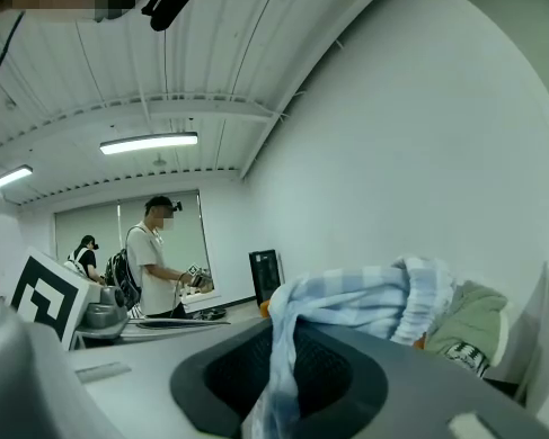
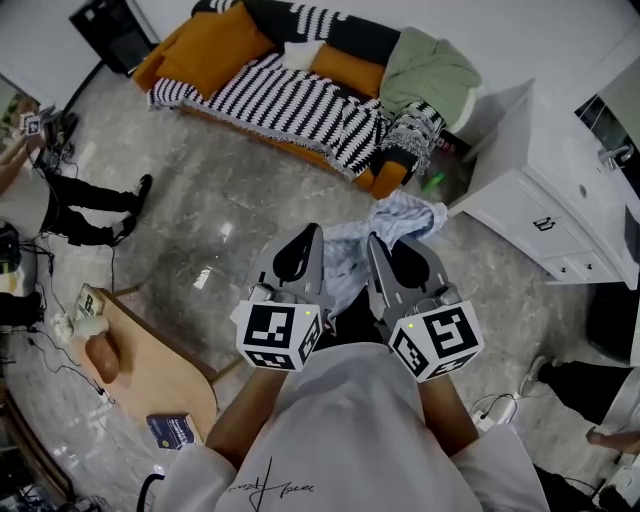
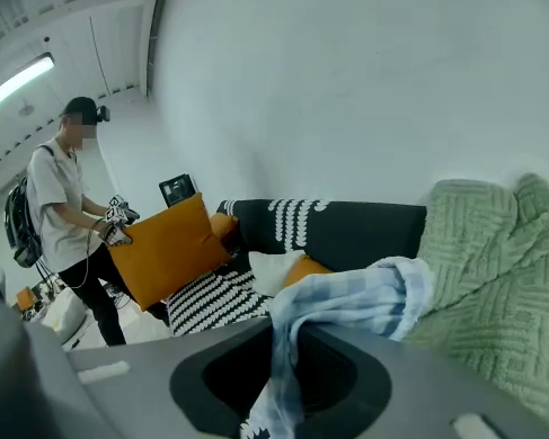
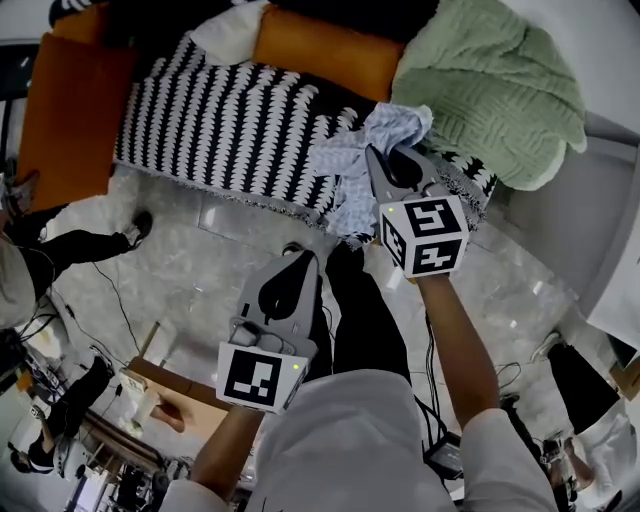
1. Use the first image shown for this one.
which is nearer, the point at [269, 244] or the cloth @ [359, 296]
The cloth @ [359, 296].
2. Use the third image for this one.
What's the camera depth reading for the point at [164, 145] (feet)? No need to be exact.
8 feet.
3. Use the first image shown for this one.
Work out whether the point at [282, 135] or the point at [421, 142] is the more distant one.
The point at [282, 135].
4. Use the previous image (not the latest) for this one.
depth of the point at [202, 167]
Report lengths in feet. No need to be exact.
5 feet.
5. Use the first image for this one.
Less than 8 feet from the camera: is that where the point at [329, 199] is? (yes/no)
Yes.
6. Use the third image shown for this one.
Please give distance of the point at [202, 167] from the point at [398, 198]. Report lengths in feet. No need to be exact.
5 feet.
